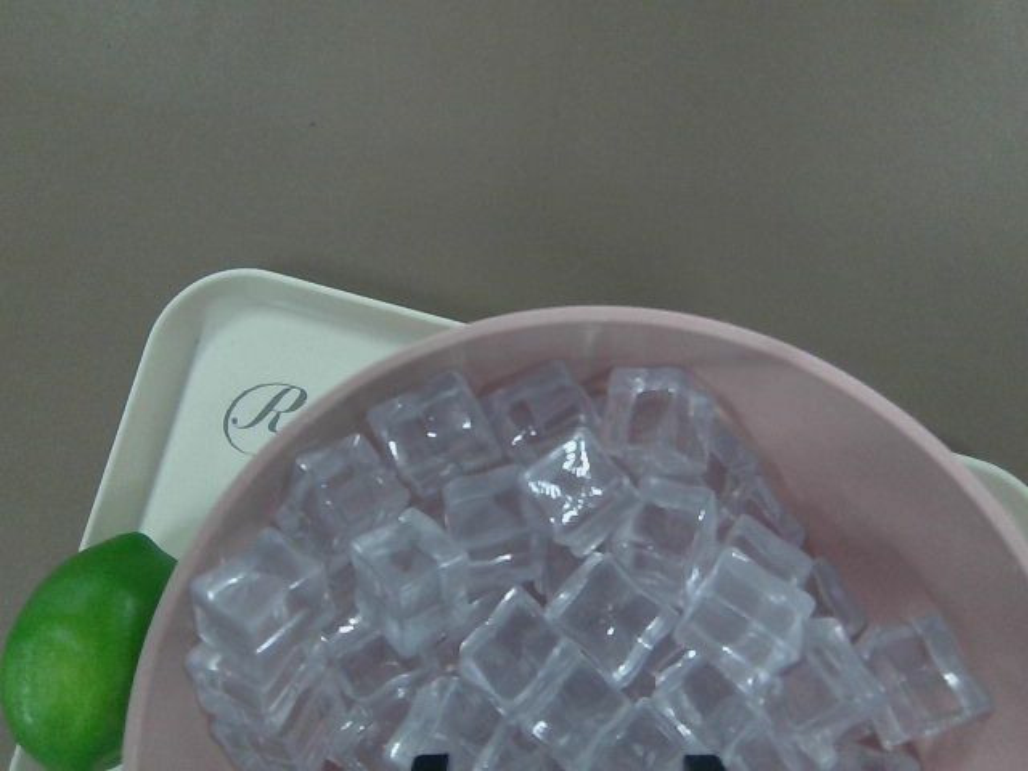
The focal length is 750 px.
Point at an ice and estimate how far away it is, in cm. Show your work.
Position in the image: (575, 485)
Edge pixels: (548, 453), (609, 532)
Apparent span = √((609 - 548)² + (532 - 453)²) = 100 px
True span ≈ 2.5 cm
Depth = focal length × true span / apparent span = 750 × 2.5 / 100 = 18.8 cm
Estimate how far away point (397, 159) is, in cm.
27.1
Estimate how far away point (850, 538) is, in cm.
20.1
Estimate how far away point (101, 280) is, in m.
0.276
